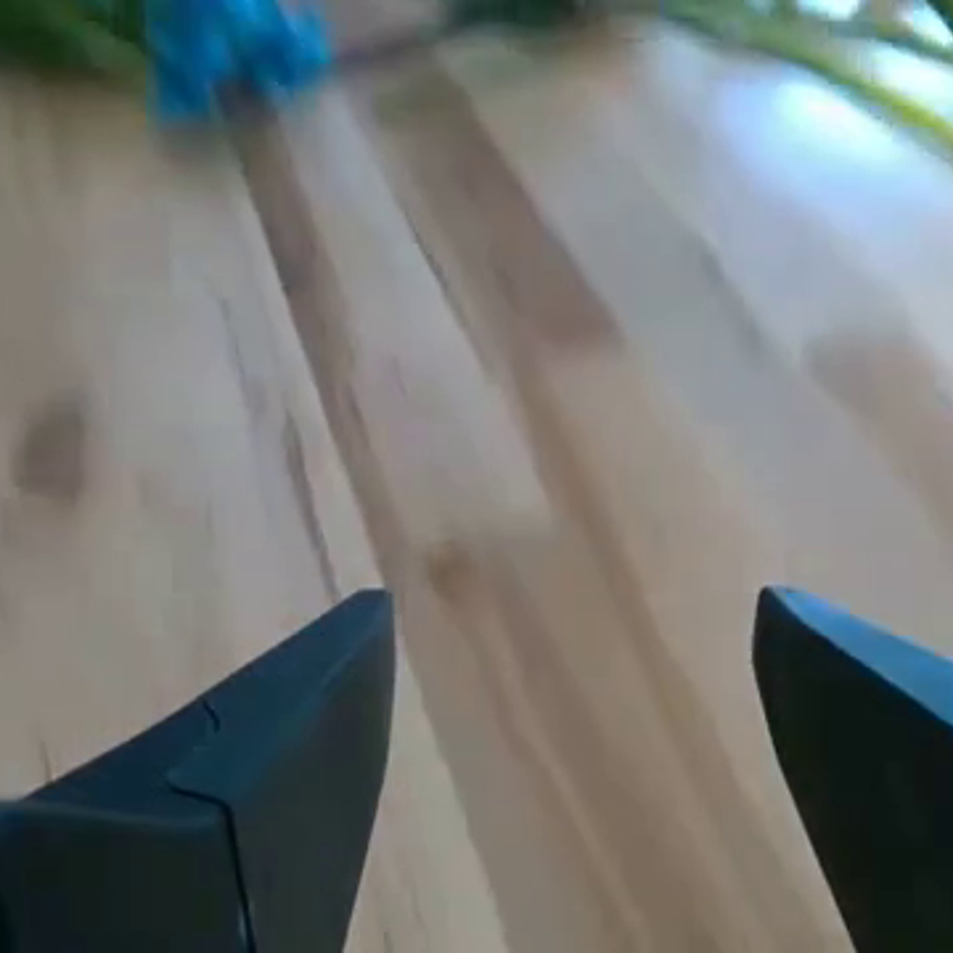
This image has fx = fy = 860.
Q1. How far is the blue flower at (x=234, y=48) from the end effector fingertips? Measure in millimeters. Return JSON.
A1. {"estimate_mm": 264}

